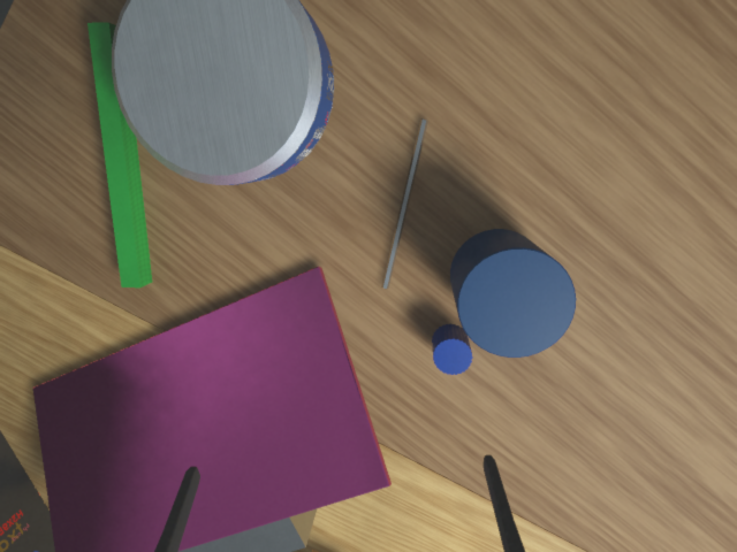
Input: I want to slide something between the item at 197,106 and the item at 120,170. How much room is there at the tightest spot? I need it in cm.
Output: 1.2cm
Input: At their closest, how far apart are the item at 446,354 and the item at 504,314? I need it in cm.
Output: 0.9cm
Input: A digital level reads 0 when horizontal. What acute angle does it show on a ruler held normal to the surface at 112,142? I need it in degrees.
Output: 90 deg
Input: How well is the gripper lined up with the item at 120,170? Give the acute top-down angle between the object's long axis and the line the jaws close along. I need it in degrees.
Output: 87 deg
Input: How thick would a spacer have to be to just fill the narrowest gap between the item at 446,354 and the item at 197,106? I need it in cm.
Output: 10.3cm
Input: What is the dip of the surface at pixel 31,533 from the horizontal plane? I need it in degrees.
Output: 90 deg
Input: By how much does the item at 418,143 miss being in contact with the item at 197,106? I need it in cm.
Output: 3.9cm
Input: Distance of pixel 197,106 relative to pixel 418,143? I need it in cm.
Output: 9.3cm
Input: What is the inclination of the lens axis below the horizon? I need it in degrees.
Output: 74 deg
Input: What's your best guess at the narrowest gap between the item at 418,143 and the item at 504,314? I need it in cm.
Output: 2.6cm
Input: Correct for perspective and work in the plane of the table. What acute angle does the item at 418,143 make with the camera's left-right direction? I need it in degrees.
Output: 78 deg
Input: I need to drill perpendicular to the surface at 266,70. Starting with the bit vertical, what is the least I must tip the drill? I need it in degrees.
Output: 0 deg
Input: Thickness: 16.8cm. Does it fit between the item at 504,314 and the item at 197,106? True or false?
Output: False
